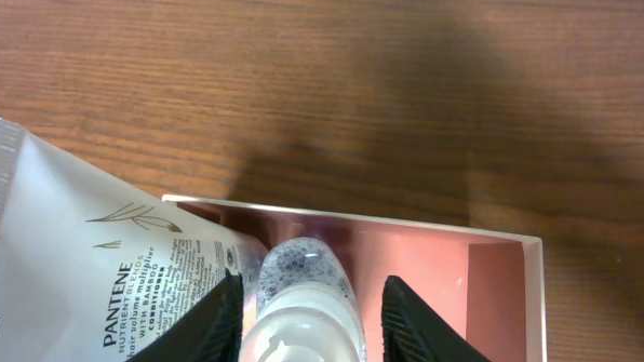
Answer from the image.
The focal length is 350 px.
range to the spot at pixel 577,295: 10 inches
camera depth of the spot at pixel 364,251: 10 inches
nearer to lens (the spot at pixel 302,142 / the spot at pixel 24,306): the spot at pixel 24,306
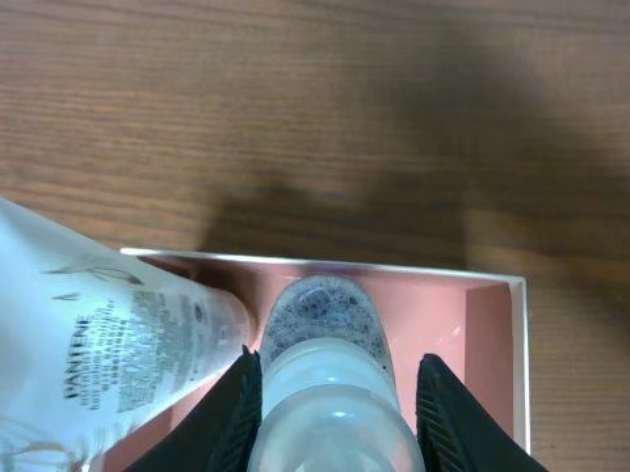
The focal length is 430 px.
range to the spot at pixel 326,396: 3 inches
camera depth of the spot at pixel 492,399: 9 inches
nearer to lens (the spot at pixel 20,441 / the spot at pixel 110,198): the spot at pixel 20,441
